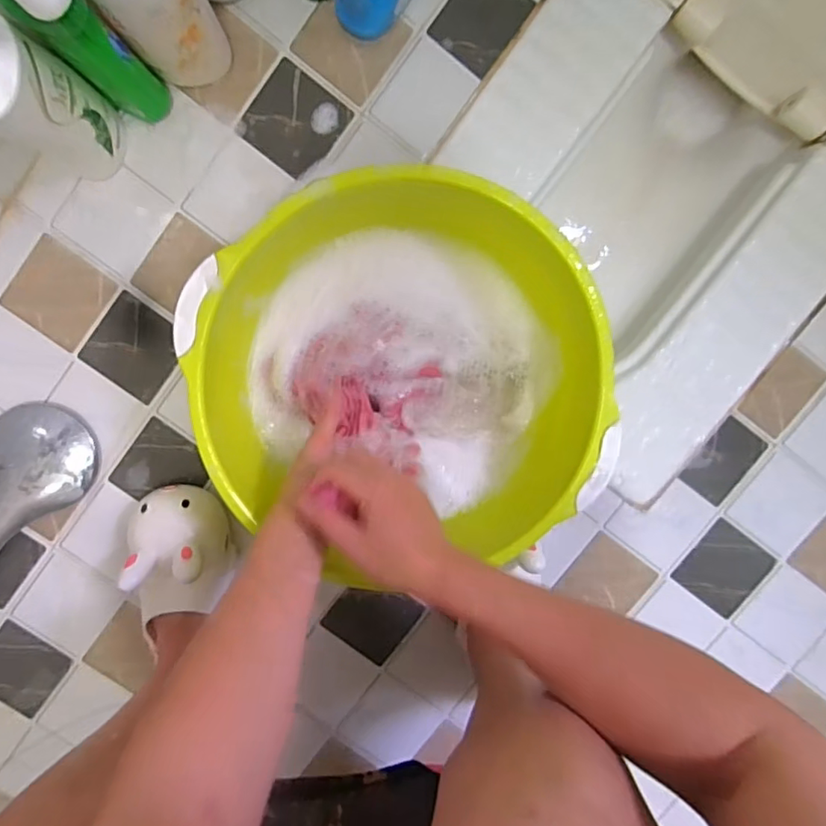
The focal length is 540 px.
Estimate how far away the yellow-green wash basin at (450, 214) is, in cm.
52.6
